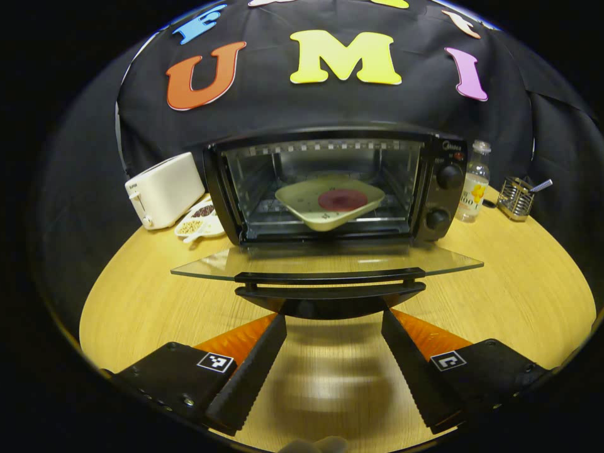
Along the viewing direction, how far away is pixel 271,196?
About 35.3 centimetres
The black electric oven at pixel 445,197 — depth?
About 20.0 centimetres
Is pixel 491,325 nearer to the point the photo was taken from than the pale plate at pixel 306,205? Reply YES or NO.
YES
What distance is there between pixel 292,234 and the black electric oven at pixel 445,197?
About 21.1 centimetres
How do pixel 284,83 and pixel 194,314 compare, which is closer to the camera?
Pixel 194,314
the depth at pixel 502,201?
About 29.3 centimetres
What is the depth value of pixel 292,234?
About 28.0 centimetres
